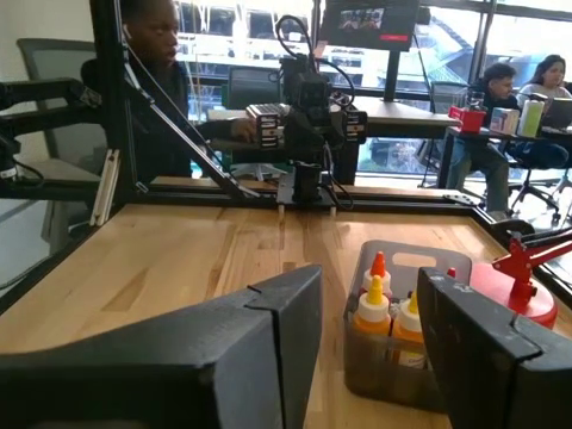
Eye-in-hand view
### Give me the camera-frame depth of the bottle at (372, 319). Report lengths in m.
Somewhere near 0.344m.

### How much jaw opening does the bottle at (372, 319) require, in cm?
Something like 2.8cm.

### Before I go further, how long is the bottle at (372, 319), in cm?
My estimate is 5.2cm.

